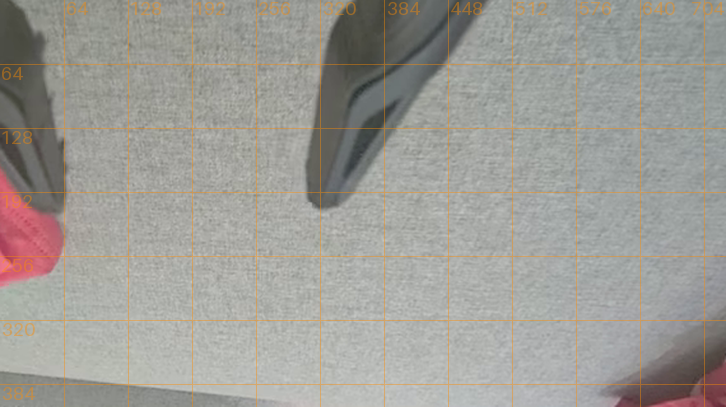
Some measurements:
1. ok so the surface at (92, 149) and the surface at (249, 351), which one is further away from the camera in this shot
the surface at (249, 351)
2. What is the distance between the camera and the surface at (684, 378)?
38.4 cm
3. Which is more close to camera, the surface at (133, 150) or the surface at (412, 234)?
the surface at (133, 150)
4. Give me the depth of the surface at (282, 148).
23.5 cm
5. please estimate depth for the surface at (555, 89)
22.6 cm
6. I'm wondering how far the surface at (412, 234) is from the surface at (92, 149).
13.5 cm
